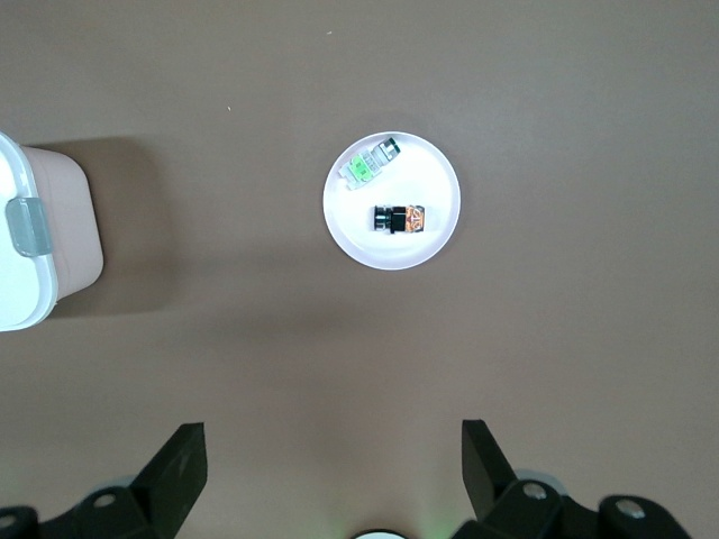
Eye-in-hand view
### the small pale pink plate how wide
approximately 18.6 cm

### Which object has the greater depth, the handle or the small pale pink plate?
the small pale pink plate

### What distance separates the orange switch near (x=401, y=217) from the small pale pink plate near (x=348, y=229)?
approximately 7.8 cm

